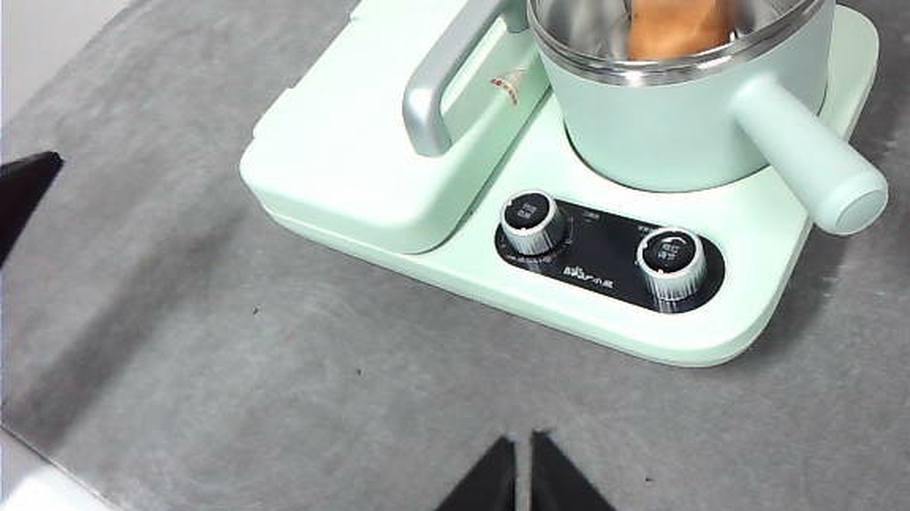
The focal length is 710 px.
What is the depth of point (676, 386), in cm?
39.8
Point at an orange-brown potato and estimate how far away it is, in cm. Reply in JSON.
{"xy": [684, 2], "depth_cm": 36.0}
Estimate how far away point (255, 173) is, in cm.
47.6
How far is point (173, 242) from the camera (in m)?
0.589
